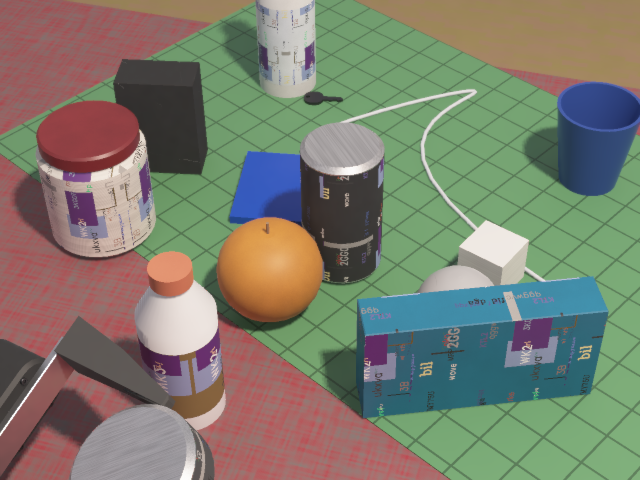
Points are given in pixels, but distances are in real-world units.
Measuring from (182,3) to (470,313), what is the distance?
6.212 feet

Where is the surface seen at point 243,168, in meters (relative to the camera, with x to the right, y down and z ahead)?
(-0.070, -0.066, 1.055)

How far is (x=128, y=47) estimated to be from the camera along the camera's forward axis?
122.5 cm

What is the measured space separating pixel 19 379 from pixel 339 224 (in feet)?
0.92

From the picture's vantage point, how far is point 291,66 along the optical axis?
1.13 m

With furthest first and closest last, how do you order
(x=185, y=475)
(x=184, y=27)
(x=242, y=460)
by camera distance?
(x=184, y=27)
(x=242, y=460)
(x=185, y=475)

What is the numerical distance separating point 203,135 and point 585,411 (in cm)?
43.1

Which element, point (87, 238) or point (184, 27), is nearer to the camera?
point (87, 238)

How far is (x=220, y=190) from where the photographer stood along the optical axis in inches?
41.11

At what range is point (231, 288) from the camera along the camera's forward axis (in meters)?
0.88

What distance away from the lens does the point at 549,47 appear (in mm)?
2409

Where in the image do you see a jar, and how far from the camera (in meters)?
(95, 178), 0.918 meters

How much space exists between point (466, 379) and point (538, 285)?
85 mm

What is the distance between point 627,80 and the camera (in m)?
2.32

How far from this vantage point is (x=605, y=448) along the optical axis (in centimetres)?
82.4

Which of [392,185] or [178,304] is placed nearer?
[178,304]

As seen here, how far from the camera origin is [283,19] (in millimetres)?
1090

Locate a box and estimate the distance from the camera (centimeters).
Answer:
(478, 346), 80.9 centimeters

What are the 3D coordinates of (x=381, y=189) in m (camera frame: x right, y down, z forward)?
(0.049, -0.040, 0.908)
